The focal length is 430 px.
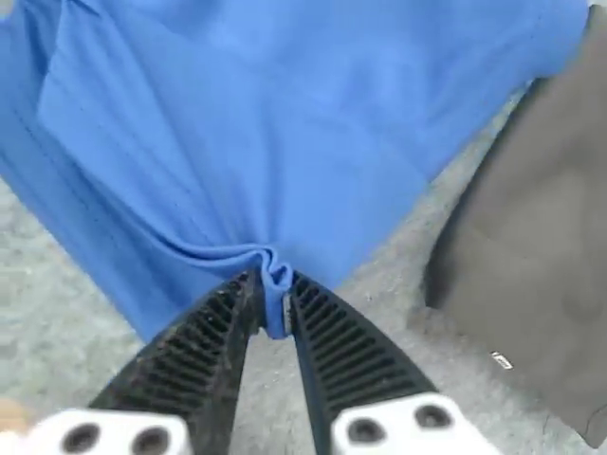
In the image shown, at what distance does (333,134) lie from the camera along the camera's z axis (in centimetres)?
17.0

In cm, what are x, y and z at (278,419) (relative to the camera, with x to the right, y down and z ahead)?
(-0.9, 8.7, 19.1)

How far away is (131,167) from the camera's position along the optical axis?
147mm

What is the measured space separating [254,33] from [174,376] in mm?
121

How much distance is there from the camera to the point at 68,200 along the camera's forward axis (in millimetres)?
142

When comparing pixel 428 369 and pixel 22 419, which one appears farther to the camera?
pixel 428 369

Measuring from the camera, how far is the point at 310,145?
16.7 cm

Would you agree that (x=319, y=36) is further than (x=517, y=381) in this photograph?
No

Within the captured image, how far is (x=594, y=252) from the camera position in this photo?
22.7 centimetres

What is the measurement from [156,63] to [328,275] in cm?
9.8

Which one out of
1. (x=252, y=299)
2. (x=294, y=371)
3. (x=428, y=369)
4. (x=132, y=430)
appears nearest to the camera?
(x=132, y=430)

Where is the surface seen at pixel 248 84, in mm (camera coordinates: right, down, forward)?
(-18, -50, 158)

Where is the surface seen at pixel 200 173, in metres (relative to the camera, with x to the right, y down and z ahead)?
(-0.035, -0.017, 0.155)

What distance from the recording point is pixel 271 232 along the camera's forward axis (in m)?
0.159

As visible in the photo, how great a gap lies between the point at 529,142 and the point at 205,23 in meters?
0.155

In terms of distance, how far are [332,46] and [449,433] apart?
5.52 inches

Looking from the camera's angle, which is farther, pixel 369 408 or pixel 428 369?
pixel 428 369

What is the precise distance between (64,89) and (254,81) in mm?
63

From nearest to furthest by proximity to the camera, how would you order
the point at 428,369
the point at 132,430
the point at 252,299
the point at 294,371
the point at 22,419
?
1. the point at 132,430
2. the point at 252,299
3. the point at 22,419
4. the point at 294,371
5. the point at 428,369

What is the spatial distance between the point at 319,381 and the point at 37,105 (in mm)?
121

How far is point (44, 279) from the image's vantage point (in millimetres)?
150

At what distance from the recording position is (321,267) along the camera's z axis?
0.546 ft

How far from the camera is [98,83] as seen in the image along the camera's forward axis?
142mm
